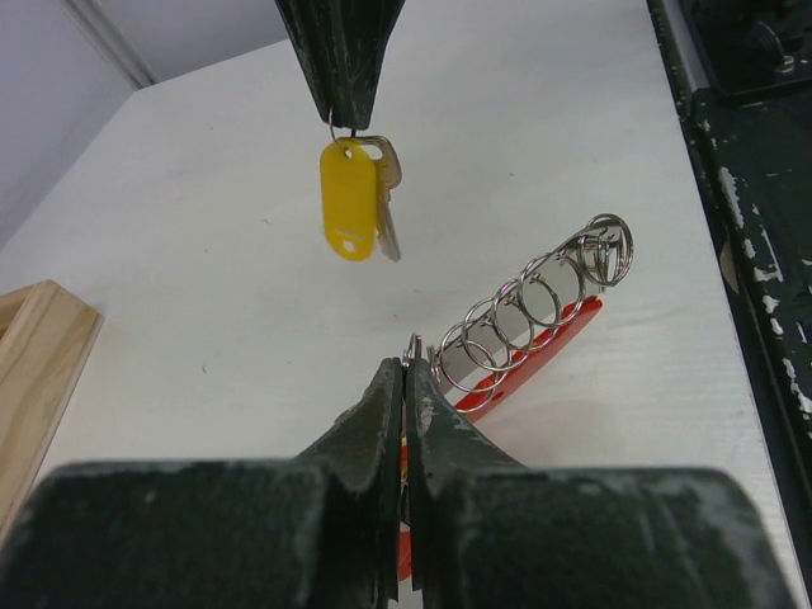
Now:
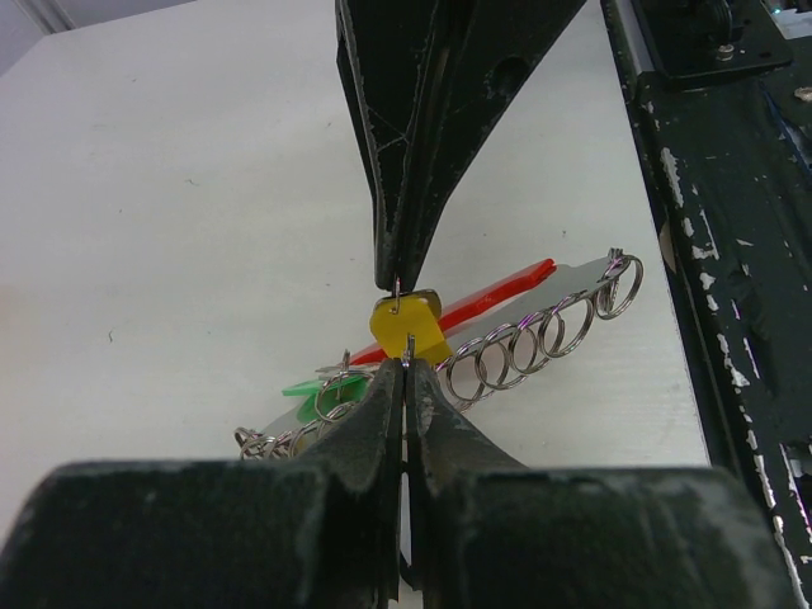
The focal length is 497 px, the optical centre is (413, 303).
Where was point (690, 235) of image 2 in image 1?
[752, 257]
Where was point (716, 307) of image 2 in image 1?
[781, 331]
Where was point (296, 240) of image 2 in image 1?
[363, 274]
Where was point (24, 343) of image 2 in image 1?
[132, 374]
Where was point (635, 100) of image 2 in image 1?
[690, 118]
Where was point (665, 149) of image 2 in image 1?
[723, 168]
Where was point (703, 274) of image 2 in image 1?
[766, 297]
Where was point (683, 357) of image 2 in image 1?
[746, 382]
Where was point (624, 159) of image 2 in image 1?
[680, 180]
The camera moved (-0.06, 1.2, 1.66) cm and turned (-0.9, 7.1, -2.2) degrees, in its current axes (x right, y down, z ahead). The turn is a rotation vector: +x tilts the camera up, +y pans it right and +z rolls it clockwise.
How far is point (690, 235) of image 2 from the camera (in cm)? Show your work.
Match in image 1: (752, 257)
Lens distortion: small
With the camera's turn undone = (752, 257) rotated by (0.9, -7.1, 2.2) degrees = (670, 264)
Shift in y = 264 - 235 = 29 px
Pixels from centre = 264 - 303 = -39 px
Depth = (focal length * move down - pixels from centre * move ahead) / shift = (497 * 1.2 - (-39) * 1.66) / 29 = (596.4 - (-64.74)) / 29 = 661.14 / 29 = 22.8 cm
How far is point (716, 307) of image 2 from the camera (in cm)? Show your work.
Match in image 1: (781, 331)
Lens distortion: small
With the camera's turn undone = (781, 331) rotated by (0.9, -7.1, 2.2) degrees = (692, 333)
Shift in y = 333 - 307 = 26 px
Pixels from centre = 333 - 303 = 30 px
Depth = (focal length * move down - pixels from centre * move ahead) / shift = (497 * 1.2 - 30 * 1.66) / 26 = (596.4 - 49.8) / 26 = 546.6 / 26 = 21.0 cm
